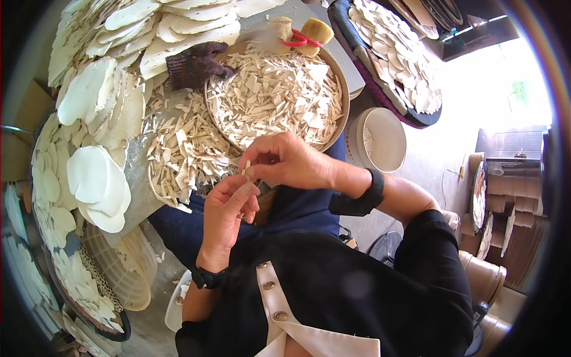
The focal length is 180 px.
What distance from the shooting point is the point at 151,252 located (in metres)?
0.80

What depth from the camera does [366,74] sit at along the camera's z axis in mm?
597

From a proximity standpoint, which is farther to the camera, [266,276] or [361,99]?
[361,99]

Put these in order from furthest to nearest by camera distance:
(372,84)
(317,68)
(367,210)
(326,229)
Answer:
1. (372,84)
2. (326,229)
3. (317,68)
4. (367,210)

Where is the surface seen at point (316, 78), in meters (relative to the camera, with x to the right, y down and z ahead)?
(0.090, -0.207, 0.350)

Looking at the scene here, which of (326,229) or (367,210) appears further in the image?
(326,229)

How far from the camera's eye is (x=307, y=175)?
0.22 m

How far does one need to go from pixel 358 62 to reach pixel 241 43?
52.0cm

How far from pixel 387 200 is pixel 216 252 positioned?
26.8 centimetres

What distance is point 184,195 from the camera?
32.4 cm

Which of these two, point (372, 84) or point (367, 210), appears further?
point (372, 84)

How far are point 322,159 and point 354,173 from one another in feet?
0.16

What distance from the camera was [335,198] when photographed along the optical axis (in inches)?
11.45

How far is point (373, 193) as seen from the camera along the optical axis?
0.23 meters

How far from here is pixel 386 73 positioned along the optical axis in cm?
57.8

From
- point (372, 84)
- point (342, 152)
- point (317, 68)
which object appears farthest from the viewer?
point (372, 84)

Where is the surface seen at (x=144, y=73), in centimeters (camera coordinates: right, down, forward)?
(-24.7, -19.4, 24.5)

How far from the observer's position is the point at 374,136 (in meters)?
0.88

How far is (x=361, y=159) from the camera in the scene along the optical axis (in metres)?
0.68

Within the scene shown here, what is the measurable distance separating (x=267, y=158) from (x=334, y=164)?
98mm

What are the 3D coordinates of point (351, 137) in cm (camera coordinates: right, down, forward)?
(33.2, -16.0, 73.4)

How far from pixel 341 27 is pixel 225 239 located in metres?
0.87

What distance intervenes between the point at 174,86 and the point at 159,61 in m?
0.07
